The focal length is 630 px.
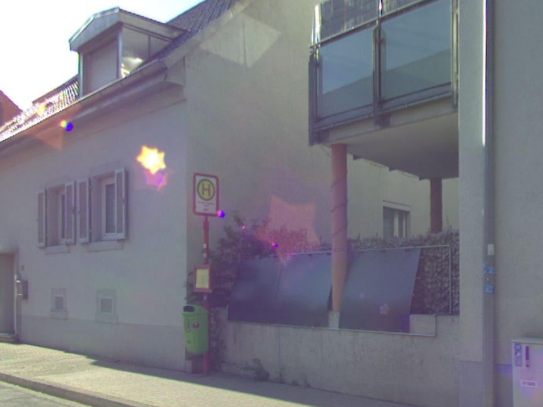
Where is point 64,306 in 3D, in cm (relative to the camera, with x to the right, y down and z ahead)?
(-430, 213, 1353)

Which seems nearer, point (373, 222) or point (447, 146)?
point (447, 146)

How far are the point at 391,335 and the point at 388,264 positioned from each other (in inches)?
34.1

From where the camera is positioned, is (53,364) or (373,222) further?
(373,222)

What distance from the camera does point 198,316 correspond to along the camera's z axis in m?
9.41

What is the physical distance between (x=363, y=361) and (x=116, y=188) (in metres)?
6.21

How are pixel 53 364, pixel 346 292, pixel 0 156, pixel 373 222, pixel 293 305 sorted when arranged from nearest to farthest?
1. pixel 346 292
2. pixel 293 305
3. pixel 53 364
4. pixel 373 222
5. pixel 0 156

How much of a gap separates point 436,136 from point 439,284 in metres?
2.03

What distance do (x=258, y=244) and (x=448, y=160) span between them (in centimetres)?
316

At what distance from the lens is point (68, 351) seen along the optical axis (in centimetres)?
1301

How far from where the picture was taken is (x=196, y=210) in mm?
10491

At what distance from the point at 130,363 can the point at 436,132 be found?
21.5 ft

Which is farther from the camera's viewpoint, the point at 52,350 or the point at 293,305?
the point at 52,350

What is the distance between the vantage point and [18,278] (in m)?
15.6

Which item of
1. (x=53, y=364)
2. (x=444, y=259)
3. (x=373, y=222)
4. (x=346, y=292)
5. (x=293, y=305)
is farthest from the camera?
(x=373, y=222)

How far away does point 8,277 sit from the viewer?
54.5 feet

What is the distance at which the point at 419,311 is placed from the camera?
6.91 meters

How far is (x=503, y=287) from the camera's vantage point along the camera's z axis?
5.78m

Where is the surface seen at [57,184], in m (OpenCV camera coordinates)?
(-4.57, -0.36, 14.22)

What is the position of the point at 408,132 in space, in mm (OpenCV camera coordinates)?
(1718, -853, 7828)

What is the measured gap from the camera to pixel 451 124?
747 centimetres

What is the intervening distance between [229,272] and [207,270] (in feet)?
1.81

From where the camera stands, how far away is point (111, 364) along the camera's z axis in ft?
36.2
